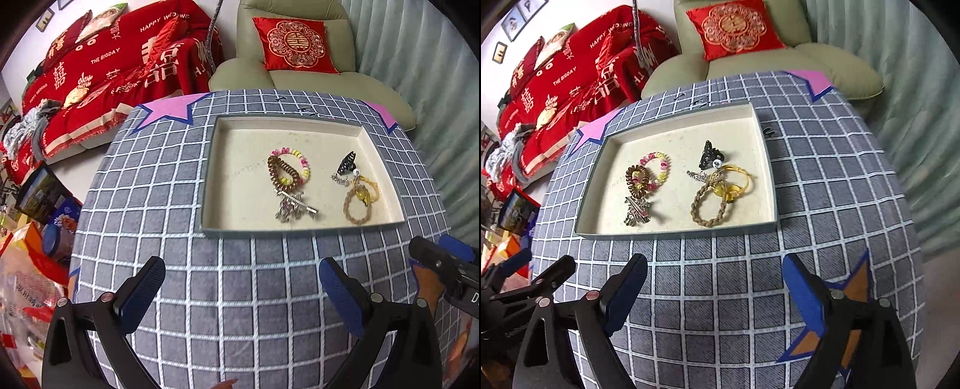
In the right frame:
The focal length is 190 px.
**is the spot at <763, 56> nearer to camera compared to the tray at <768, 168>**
No.

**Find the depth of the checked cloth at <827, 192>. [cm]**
22.3 centimetres.

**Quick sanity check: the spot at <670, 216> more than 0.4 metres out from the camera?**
No.

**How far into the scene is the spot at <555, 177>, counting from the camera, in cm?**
37.3 centimetres.

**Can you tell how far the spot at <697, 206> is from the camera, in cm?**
24.3 centimetres.

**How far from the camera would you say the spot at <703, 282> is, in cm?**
19.8 centimetres.

